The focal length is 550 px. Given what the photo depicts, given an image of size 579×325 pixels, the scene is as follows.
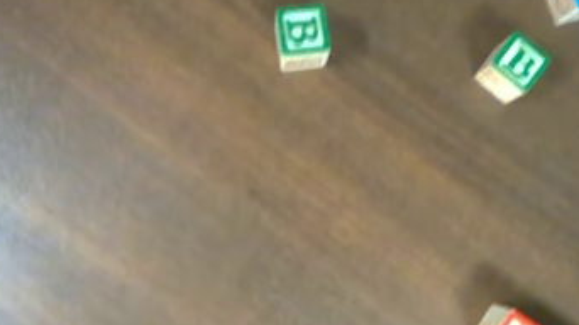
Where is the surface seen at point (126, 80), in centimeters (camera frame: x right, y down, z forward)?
(-10.1, -5.1, 36.1)

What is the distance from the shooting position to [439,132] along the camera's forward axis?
1.186 ft

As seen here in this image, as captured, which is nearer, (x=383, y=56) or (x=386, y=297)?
(x=386, y=297)

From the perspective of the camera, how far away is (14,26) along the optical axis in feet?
1.193

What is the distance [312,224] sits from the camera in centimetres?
35.1

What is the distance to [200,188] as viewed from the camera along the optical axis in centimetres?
35.2

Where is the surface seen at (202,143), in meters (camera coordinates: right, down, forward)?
(-0.054, -0.012, 0.356)

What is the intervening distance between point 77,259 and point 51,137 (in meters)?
0.076

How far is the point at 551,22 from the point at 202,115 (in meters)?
0.252

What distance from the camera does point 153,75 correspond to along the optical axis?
0.362 m

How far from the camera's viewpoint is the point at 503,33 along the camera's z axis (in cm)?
37.3

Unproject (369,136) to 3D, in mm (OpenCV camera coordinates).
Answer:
(54, -17, 360)

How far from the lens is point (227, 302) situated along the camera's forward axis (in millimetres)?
342

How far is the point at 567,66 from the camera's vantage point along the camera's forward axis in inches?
14.60

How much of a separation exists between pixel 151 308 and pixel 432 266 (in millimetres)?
176

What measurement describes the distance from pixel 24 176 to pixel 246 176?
0.431 ft

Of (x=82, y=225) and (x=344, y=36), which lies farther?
(x=344, y=36)

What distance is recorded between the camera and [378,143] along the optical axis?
1.179 feet

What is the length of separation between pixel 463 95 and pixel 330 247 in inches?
5.39

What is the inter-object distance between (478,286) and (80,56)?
293 mm

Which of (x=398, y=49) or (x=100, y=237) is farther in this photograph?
(x=398, y=49)
